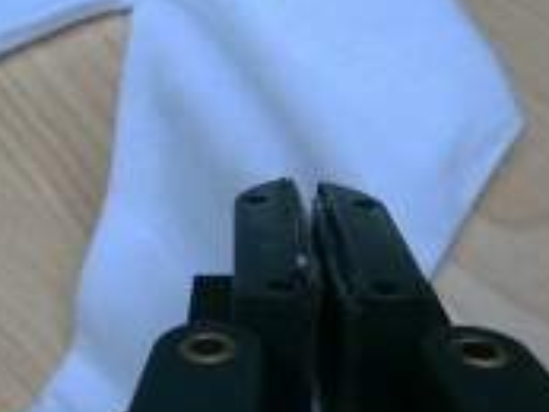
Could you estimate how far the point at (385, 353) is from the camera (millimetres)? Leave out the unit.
76
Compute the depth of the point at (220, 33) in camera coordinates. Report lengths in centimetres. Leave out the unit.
13.6
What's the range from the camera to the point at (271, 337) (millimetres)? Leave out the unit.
78
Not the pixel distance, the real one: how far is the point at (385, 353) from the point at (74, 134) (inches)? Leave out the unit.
4.3
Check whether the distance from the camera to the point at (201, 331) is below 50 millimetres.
No
